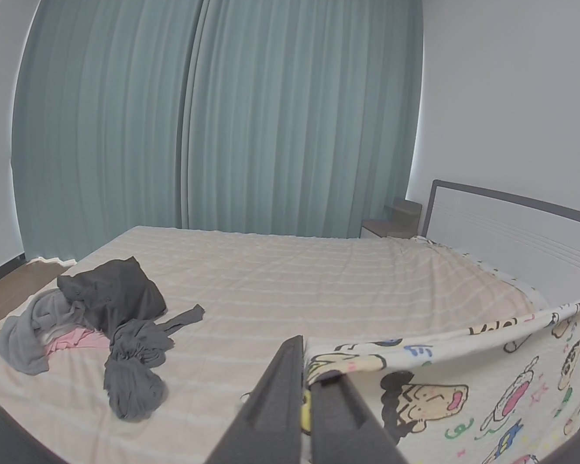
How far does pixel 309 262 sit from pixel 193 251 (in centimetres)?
54.2

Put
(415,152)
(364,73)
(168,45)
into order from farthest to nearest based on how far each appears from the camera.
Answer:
(415,152), (364,73), (168,45)

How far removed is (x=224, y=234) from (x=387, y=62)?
1.74 metres

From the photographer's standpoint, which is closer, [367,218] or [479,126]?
[479,126]

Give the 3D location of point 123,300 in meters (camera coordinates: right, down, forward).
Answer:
(-0.396, 0.162, 0.457)

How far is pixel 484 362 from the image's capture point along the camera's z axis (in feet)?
0.27

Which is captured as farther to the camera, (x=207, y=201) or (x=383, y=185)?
(x=383, y=185)

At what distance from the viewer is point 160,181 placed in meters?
1.40

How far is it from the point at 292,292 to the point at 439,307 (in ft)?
1.73

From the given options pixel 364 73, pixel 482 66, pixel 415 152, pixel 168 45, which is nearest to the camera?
pixel 482 66

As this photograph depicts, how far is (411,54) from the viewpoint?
1.38 meters

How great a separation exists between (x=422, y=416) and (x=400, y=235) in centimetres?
164.1

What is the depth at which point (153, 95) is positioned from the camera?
1208 millimetres

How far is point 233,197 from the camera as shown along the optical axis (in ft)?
5.00

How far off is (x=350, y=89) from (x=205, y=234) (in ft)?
4.57

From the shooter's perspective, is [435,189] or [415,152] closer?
[435,189]

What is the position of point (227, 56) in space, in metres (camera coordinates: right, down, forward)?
(-0.424, -1.135, 1.216)

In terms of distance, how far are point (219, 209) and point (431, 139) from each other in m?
1.64

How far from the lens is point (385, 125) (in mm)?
1559

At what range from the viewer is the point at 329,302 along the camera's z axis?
2.383 feet

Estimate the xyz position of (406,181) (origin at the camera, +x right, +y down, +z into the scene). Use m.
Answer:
(0.981, -0.424, 1.727)

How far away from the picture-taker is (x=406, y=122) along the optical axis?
5.164 ft

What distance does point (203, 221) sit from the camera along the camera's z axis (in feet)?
4.99
